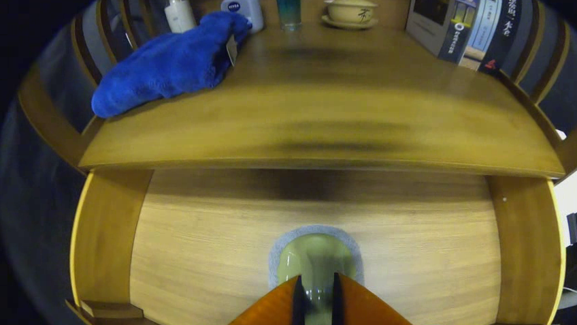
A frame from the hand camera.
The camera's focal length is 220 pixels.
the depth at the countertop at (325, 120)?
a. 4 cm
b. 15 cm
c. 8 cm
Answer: b
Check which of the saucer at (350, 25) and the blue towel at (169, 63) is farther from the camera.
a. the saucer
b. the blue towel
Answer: a
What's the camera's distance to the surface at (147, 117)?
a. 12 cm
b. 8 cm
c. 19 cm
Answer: c
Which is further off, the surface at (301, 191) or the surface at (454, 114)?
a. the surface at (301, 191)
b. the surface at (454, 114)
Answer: a
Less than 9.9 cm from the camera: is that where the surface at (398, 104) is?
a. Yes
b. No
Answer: b
